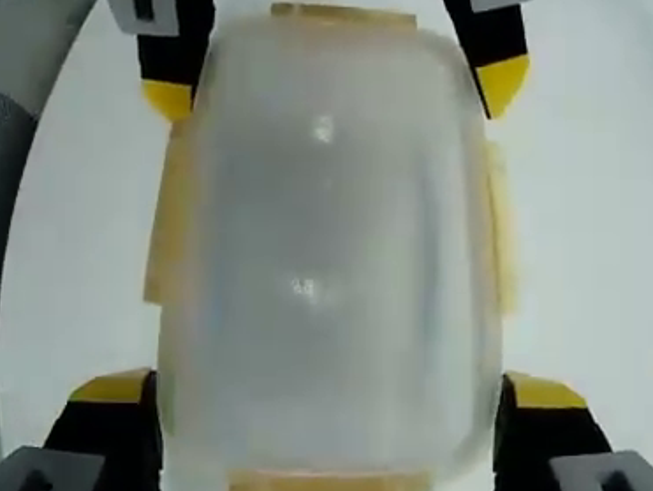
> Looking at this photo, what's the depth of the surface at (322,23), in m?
0.133m
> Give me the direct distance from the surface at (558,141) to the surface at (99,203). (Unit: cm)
28.8cm
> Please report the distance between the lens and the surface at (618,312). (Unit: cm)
18.5cm
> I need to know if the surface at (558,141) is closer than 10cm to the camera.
nope
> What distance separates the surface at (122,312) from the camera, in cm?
16.9cm
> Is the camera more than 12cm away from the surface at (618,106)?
yep
